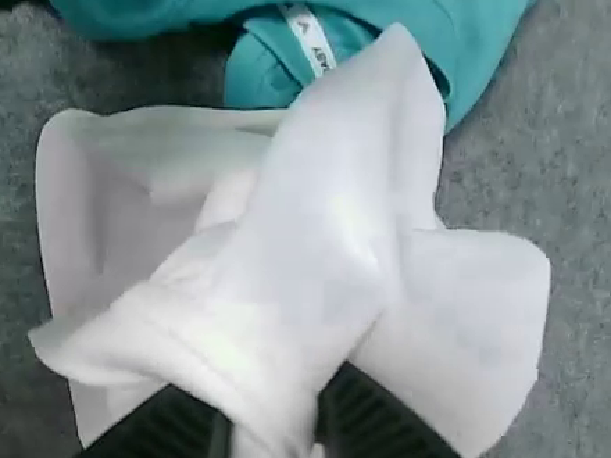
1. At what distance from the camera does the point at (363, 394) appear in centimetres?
about 11.5 centimeters
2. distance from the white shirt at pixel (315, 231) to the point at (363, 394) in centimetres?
about 3.6 centimeters
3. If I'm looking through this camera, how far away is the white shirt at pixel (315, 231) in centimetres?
about 13.2 centimeters
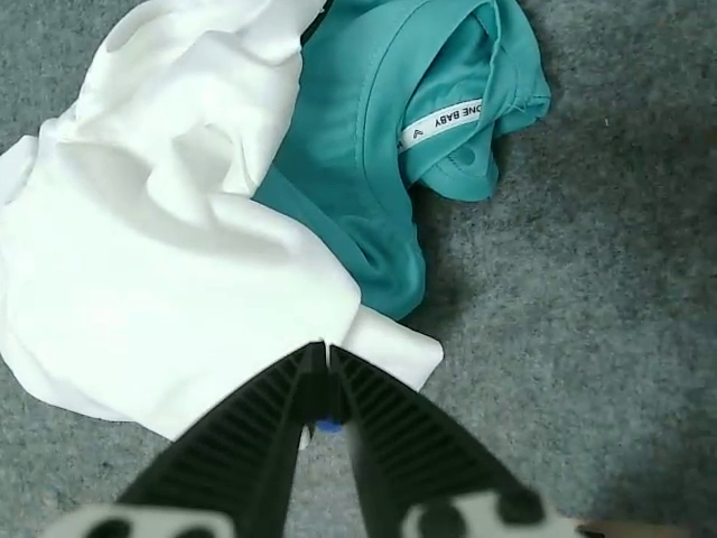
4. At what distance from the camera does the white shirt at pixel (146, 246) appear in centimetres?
about 17.3 centimeters
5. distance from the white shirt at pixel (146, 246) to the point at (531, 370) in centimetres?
about 19.3 centimeters
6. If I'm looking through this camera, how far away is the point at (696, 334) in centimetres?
about 24.1 centimeters
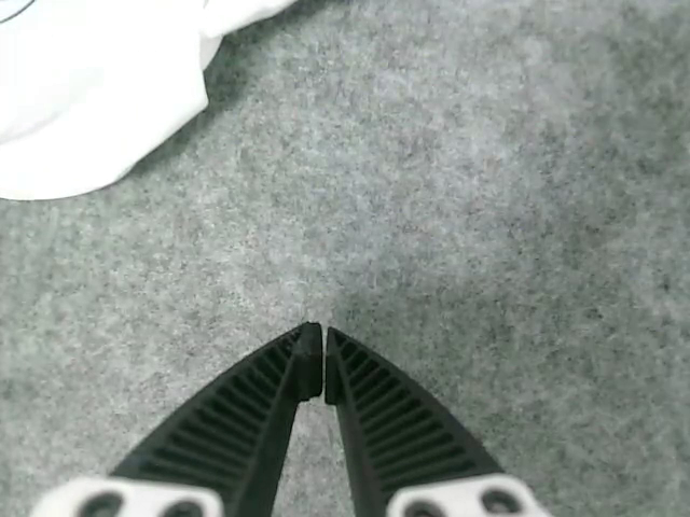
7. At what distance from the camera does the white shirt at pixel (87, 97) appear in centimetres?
about 14.6 centimeters
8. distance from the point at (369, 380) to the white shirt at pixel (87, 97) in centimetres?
about 11.9 centimeters
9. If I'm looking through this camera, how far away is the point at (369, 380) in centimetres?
about 10.5 centimeters
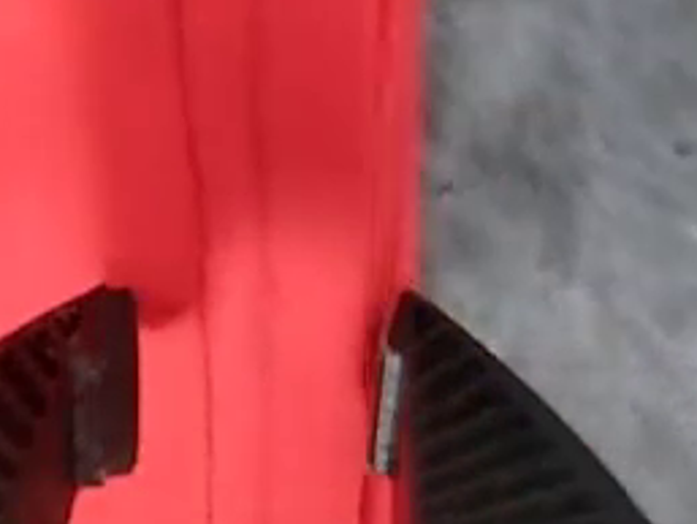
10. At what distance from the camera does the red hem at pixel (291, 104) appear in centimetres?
about 11.4 centimeters
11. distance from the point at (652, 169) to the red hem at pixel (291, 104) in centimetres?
about 4.2 centimeters
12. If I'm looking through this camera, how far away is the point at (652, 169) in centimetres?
about 13.3 centimeters
